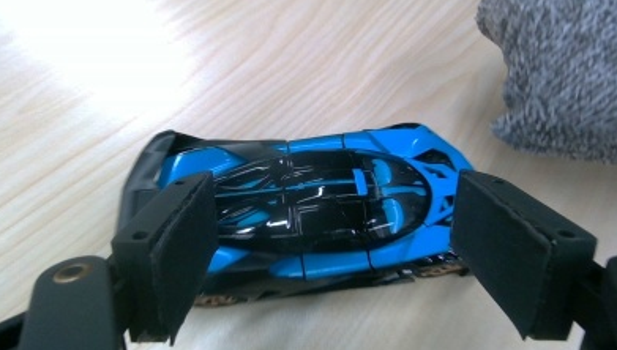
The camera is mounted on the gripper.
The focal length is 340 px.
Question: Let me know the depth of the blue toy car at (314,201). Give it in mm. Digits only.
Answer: 133

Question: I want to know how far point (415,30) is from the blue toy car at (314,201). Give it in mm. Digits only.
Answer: 169

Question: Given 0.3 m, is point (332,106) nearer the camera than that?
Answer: yes

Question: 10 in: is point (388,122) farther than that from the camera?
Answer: no

